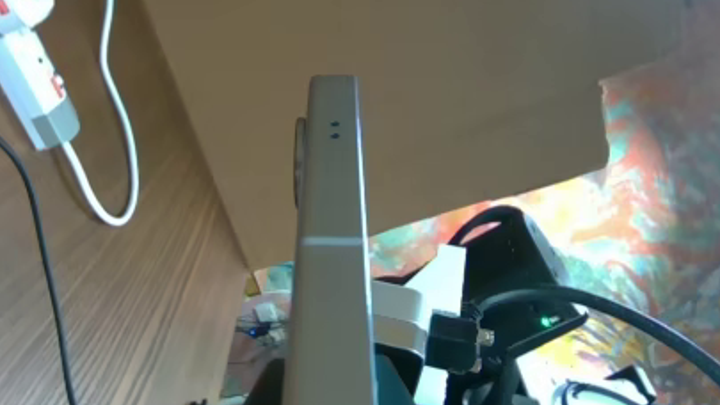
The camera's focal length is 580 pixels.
proximity winner the surface at (82, 212) vs the surface at (166, 205): surface at (82, 212)
distance between the surface at (166, 205) and the surface at (162, 125) (cm): 12.5
proximity winner the surface at (292, 372) vs the surface at (162, 125): surface at (292, 372)
the surface at (43, 324)-the surface at (626, 98) closer to camera: surface at (43, 324)
estimated depth of the surface at (619, 253) (cm): 284.8
spatial distance the surface at (626, 98) to the surface at (82, 212) (cm): 247.6
